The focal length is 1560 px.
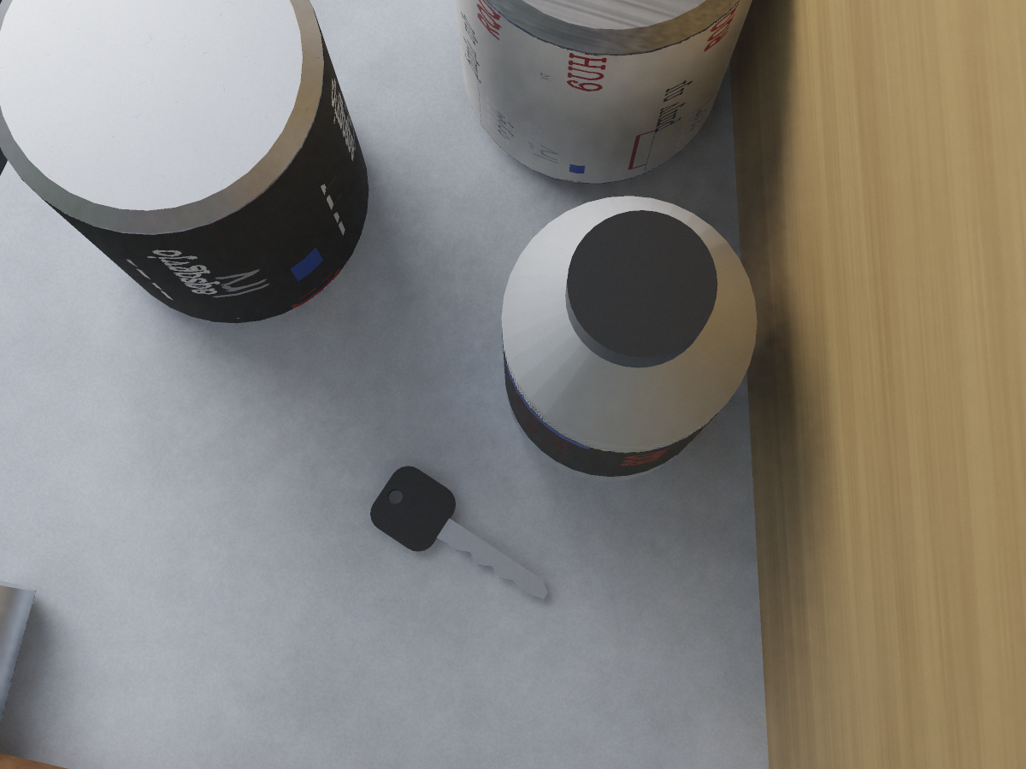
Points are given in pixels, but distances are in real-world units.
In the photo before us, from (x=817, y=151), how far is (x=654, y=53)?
0.043 meters

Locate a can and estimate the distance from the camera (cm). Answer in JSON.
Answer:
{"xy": [188, 144], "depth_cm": 33.2}

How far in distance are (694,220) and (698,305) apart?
0.143 feet

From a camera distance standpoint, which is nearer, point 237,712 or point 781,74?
point 781,74

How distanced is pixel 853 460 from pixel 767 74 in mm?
124

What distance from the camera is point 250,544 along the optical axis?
0.429 meters

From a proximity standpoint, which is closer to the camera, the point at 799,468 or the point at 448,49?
the point at 799,468

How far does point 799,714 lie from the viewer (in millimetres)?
370

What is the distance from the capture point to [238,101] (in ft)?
1.095

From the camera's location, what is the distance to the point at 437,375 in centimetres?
43.6

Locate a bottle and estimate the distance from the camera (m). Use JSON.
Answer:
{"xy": [623, 335], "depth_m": 0.310}

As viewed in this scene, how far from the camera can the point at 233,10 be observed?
1.105 feet

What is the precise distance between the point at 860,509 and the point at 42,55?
0.642 ft

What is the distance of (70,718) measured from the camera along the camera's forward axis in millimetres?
423

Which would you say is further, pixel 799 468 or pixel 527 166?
pixel 527 166

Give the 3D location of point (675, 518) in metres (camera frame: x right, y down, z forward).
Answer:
(0.045, 0.037, 0.430)

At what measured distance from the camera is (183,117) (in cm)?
33.3

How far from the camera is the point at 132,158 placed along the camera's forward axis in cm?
33.2

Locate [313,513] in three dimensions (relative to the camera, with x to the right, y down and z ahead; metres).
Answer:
(-0.055, 0.036, 0.430)
